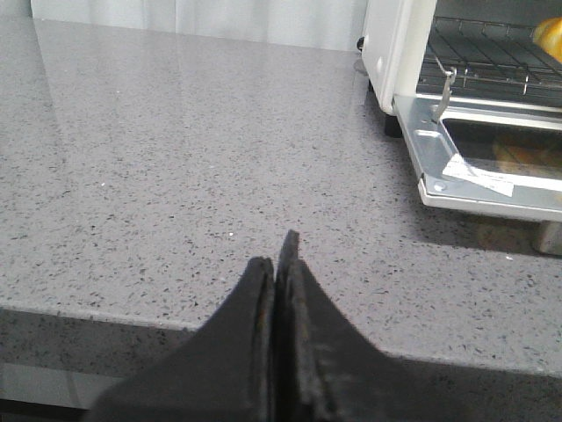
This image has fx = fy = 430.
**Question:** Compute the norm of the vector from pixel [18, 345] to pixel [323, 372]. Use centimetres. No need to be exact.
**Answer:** ~19 centimetres

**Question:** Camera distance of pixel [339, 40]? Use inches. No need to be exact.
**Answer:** The camera is 29 inches from pixel [339, 40].

